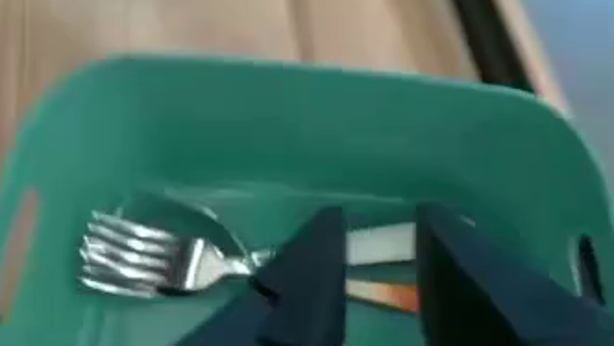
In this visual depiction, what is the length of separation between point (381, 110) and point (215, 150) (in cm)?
7.4

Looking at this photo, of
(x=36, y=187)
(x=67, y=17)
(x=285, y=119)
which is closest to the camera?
(x=36, y=187)

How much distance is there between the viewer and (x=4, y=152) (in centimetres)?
28.7

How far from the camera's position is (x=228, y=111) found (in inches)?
9.55

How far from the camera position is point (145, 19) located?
330 mm

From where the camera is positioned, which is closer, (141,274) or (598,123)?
(141,274)

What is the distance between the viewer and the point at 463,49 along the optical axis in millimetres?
337

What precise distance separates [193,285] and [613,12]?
1679 mm

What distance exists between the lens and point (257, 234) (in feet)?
0.897

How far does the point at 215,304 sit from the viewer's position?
0.259 meters

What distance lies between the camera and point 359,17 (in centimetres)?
34.2

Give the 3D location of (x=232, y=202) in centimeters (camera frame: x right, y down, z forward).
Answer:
(-3.4, 1.3, 27.8)

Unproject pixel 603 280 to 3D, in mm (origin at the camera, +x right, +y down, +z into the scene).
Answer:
(107, 38, 216)

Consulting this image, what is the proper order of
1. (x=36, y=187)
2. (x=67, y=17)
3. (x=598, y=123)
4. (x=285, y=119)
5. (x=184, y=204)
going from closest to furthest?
(x=36, y=187) < (x=285, y=119) < (x=184, y=204) < (x=67, y=17) < (x=598, y=123)

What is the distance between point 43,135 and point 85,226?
49mm

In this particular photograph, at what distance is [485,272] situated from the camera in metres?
0.077

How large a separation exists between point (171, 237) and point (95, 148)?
5.0 cm

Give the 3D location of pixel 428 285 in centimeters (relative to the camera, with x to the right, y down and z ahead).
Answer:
(1.8, 1.7, 9.1)

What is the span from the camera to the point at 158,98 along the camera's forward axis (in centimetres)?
23.4

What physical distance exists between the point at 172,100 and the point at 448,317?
17.6 cm

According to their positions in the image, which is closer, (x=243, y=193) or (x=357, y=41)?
(x=243, y=193)

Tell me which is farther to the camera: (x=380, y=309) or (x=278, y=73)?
(x=380, y=309)

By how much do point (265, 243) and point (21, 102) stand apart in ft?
0.470
